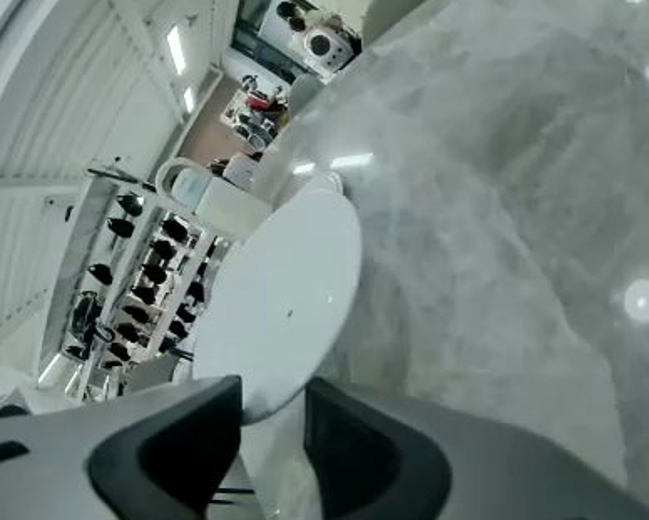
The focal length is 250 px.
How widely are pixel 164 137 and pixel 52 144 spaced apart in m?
2.60

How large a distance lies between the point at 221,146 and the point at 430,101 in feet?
15.92

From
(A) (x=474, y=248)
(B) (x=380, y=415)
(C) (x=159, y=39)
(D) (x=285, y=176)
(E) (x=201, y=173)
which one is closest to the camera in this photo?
(B) (x=380, y=415)

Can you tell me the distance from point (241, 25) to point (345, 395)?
5.61 metres

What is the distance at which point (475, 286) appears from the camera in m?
0.12

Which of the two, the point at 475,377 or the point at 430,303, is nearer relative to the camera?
the point at 475,377

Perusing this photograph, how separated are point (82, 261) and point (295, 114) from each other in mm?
1987

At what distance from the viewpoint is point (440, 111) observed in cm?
18.7

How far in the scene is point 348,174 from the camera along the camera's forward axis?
0.902 feet

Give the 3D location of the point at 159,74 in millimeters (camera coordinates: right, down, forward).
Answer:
(-2280, -2760, 2680)

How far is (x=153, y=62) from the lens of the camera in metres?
2.29

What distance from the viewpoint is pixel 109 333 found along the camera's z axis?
49.37 inches

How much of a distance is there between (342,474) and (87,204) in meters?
1.88

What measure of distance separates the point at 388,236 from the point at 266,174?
605 millimetres

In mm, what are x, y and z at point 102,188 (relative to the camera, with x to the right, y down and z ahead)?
(-1457, -493, 1256)

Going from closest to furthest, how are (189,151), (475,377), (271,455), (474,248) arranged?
(475,377) < (474,248) < (271,455) < (189,151)

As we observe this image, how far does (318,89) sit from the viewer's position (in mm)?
644

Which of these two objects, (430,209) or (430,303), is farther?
(430,209)

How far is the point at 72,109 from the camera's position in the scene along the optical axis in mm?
1512

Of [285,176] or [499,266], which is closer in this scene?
[499,266]

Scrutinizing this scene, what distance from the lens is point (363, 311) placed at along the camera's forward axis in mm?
170

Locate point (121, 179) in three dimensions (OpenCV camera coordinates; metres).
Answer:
(-1.153, -0.475, 1.129)

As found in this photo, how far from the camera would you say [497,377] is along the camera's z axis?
0.09 m
